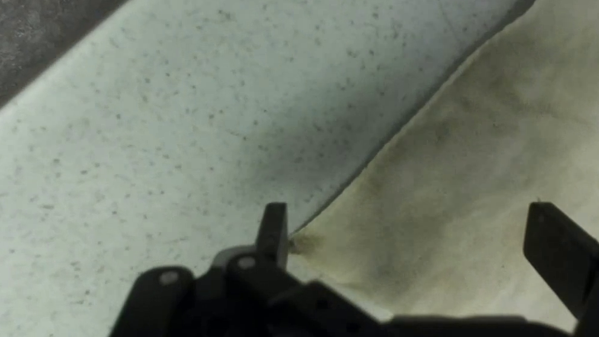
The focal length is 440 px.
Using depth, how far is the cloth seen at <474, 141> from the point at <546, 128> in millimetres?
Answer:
42 mm
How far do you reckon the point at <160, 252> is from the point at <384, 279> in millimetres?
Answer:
118 mm
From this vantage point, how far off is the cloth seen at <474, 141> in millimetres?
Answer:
213 mm
